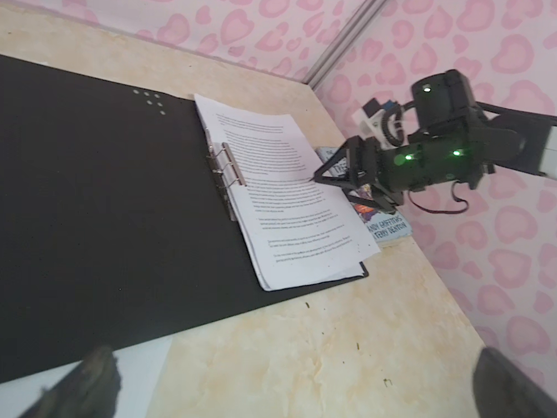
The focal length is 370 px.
> Do you know how far the fingertips are from the sheet @ (307, 237)?
44.2 cm
